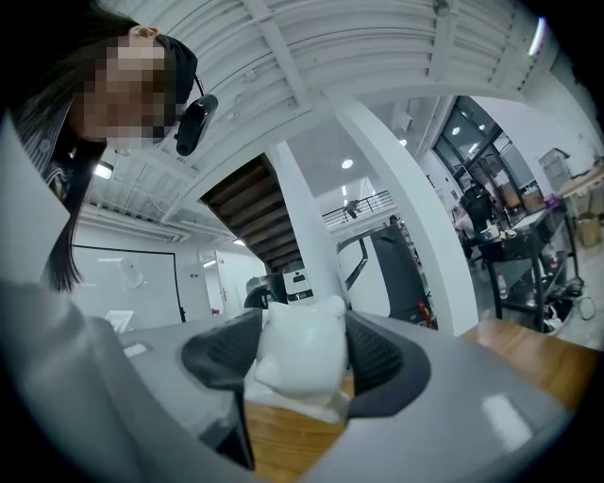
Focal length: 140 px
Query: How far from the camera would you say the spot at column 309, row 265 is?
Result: 1.17 m
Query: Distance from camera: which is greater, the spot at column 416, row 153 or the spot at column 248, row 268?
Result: the spot at column 416, row 153
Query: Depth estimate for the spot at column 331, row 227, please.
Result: 6.77 m
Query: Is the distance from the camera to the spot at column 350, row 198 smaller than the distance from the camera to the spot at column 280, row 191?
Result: nope
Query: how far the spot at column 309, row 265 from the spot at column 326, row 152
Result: 5.10 m
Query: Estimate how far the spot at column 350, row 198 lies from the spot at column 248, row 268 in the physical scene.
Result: 6.13 m
